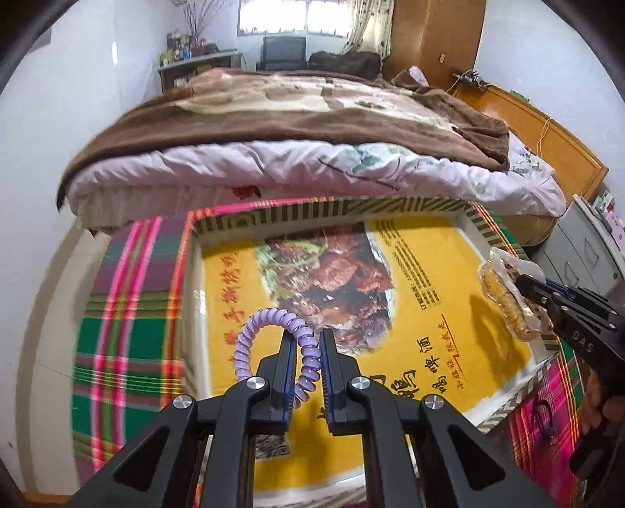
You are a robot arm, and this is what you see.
Can you tell how far the spot at pixel x=170, y=355 is from the camera?
(1) 28 cm
(2) 16 cm
(3) 51 cm
(2) 16 cm
Can you tell how far the spot at pixel x=330, y=80 is from the camera?
(1) 123 cm
(2) 188 cm
(1) 123 cm
Can you tell how far the spot at pixel x=245, y=232 is from the camera?
(1) 40 cm
(2) 22 cm
(2) 22 cm
Can you tell how far the spot at pixel x=469, y=184 is from the camera?
(1) 52 cm
(2) 87 cm
(1) 52 cm
Can you tell how far the spot at pixel x=238, y=229 is from the camera?
(1) 3 cm
(2) 6 cm
(3) 11 cm
(4) 22 cm
(4) 22 cm
